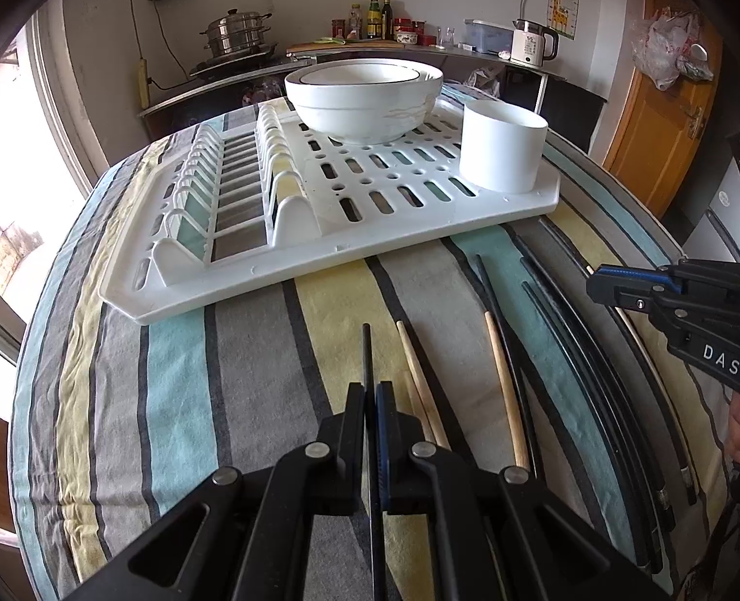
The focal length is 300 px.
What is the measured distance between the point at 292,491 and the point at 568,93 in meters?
2.02

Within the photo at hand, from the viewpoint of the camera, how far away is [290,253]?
0.557 feet

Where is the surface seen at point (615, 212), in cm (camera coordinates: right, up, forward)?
(26.3, 9.9, 23.0)

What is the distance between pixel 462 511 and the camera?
5.3 cm

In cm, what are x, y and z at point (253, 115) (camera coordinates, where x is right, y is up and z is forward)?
(-17.3, 28.0, 36.3)

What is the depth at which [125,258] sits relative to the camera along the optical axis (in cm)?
17.6

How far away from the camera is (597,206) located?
23.2cm

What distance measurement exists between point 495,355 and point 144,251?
9.94 inches

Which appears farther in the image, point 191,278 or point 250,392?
point 191,278

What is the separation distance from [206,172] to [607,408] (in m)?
0.36

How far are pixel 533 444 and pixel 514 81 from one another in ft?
5.92

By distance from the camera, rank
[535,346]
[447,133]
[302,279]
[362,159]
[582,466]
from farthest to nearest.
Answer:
[447,133] > [362,159] > [302,279] > [535,346] > [582,466]

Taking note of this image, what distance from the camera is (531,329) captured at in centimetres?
14.9

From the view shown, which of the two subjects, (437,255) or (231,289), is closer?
(231,289)

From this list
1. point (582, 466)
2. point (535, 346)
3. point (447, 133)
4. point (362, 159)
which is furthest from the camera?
point (447, 133)

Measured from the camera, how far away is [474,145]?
19.4 centimetres

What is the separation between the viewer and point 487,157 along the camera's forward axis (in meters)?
0.19

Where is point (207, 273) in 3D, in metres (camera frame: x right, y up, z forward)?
(-0.098, 0.017, 0.162)

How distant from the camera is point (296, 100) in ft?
0.71

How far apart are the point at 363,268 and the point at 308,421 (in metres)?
0.09

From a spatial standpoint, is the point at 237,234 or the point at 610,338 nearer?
the point at 610,338

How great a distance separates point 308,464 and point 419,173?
232 millimetres

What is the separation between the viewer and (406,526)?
9.5 cm
